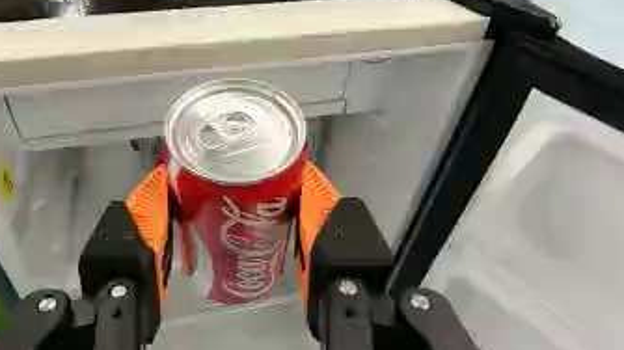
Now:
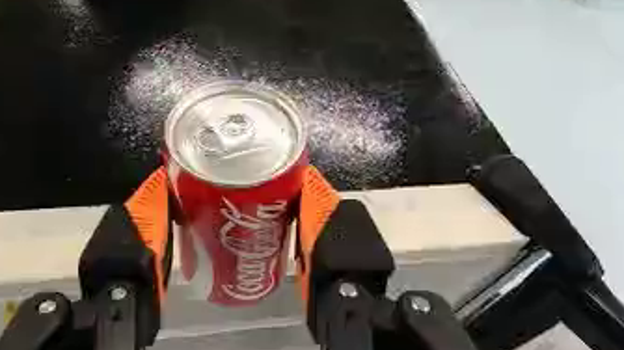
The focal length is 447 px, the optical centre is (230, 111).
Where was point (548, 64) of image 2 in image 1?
hidden
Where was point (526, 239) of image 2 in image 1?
[486, 20]
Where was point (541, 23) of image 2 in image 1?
hidden
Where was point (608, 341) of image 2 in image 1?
[579, 86]
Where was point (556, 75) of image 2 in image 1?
hidden
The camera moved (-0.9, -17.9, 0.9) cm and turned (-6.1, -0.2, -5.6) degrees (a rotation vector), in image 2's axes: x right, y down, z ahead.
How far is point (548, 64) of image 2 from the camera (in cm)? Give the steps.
In image 1: hidden, so can't triangulate
Depth by eye ≈ 186.5 cm
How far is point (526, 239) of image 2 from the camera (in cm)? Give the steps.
In image 1: (486, 20)
Lens distortion: small
With the camera's turn undone = (486, 20) rotated by (6.1, 0.2, 5.6) degrees = (505, -4)
Parallax in y = -4 - 239 = -243 px
Pixels from centre = -4 - 111 = -115 px
Depth = (focal length · move down - pixels from centre · move ahead) / parallax = (447 · (-17.9) - (-115) · 0.9) / (-243) = (-8001.3 - (-103.5)) / (-243) = -7897.8 / (-243) = 32.5 cm
